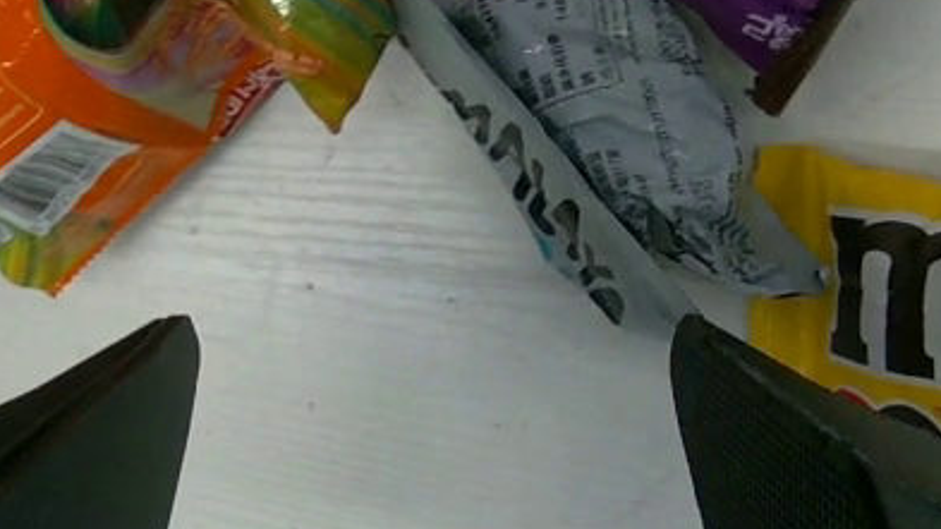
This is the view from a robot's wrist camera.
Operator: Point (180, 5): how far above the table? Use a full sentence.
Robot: Measured up from the table, point (180, 5) is at 3.8 cm.
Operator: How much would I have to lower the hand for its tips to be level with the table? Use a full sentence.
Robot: The fingertips are 5.1 cm off the table.
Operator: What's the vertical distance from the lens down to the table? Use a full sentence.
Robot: The camera is 18.2 cm above the table.
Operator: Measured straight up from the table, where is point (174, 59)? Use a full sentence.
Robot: Measured up from the table, point (174, 59) is at 3.3 cm.
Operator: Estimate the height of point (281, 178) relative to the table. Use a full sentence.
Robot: Point (281, 178) is 0.0 cm above the table.
